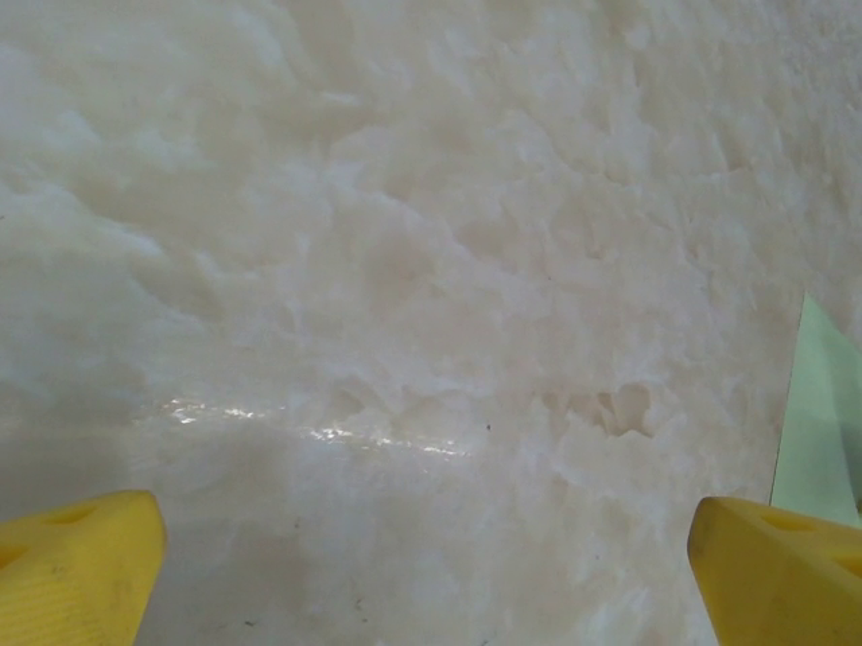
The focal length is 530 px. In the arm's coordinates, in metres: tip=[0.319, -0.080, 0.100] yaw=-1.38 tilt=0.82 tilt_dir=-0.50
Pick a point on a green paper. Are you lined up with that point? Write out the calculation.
Green paper: at (818, 470)
Where the gripper would land, going straight down: (268, 468)
Offset right in the image: about 0.383 m
Offset up in the image: about -0.024 m
Image right, in the arm's axes = (cos(yaw), sin(yaw)) = (cos(-1.38), sin(-1.38)) = (0.190, -0.982)
Image up, in the arm's axes = (-sin(yaw), cos(yaw)) = (0.982, 0.190)
Move = offset right * image right + offset up * image up = 0.383 * (0.190, -0.982) + (-0.024) * (0.982, 0.190) = (0.049, -0.381) m
Goal = tip + move = (0.319, -0.080) + (0.049, -0.381) = (0.368, -0.461) m
Length of the move = sqrt(0.049^2 + (-0.381)^2) = 0.384 m
Lined up (within 0.02 m)? 0.384 >= 0.02, so no
